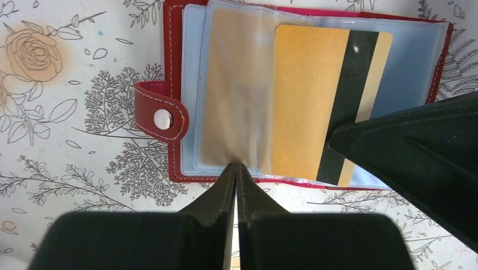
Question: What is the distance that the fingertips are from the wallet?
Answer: approx. 4.5 inches

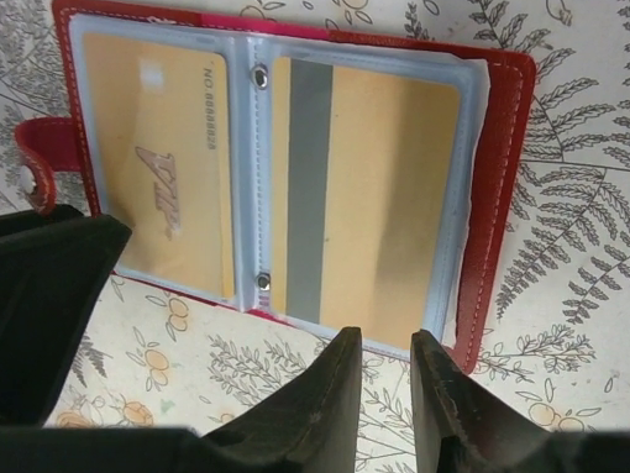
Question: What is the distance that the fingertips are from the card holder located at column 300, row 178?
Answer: approx. 2.2 inches

